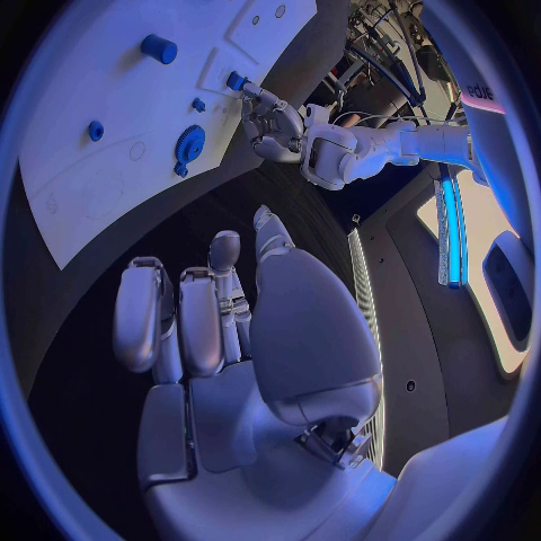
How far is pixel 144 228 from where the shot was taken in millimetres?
264

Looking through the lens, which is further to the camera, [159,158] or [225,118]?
[225,118]

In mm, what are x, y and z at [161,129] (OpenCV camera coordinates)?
(-140, -153, 141)

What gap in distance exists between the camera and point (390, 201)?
220.5 cm

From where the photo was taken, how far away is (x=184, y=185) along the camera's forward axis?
31.0cm

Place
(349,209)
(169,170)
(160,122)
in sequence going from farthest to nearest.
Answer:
(349,209), (169,170), (160,122)

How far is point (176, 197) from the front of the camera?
31.3cm

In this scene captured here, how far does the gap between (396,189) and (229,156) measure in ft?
10.676

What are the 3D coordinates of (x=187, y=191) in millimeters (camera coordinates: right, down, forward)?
(-200, -164, 340)

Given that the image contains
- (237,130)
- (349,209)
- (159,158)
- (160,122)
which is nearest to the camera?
(160,122)

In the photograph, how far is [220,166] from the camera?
40.3 cm

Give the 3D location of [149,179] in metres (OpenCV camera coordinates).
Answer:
(-0.187, -0.117, 0.185)

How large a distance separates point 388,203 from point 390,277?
60.09 inches

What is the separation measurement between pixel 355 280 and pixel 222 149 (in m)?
2.201

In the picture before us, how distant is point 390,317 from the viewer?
1.271 m

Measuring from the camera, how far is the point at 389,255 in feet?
5.553

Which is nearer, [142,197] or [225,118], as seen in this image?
[142,197]

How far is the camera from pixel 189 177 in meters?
0.304

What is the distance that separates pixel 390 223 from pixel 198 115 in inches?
110.75

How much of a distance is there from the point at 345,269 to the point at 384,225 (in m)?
1.093

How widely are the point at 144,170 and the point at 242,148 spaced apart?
0.355m

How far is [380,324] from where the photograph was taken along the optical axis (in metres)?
1.331
